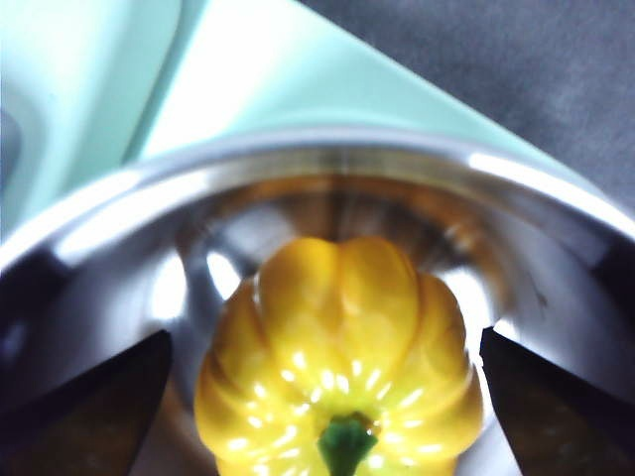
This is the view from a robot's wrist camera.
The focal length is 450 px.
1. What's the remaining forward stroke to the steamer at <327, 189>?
about 2.2 inches
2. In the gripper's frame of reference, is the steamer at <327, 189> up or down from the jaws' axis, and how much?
up by 1.1 inches
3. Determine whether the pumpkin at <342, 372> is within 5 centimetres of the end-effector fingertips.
yes
